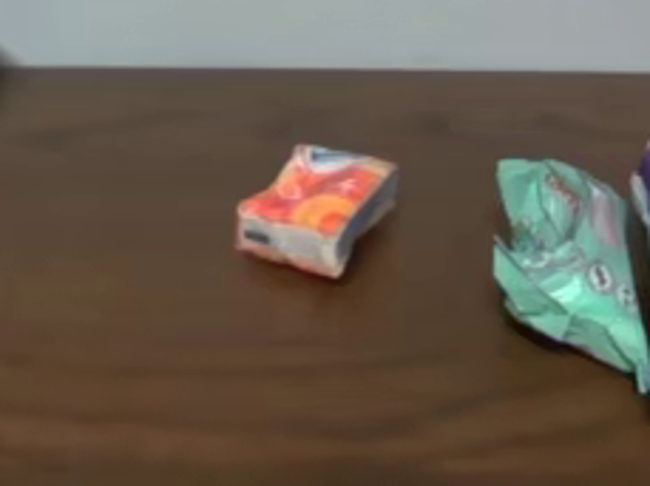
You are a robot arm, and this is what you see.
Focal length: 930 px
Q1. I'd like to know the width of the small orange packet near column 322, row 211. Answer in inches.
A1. Approximately 2.1 in

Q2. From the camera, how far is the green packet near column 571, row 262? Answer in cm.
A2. Approximately 35.9 cm

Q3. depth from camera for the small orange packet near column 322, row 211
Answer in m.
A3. Approximately 0.405 m

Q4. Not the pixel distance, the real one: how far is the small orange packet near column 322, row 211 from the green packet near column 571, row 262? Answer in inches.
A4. Approximately 4.2 in

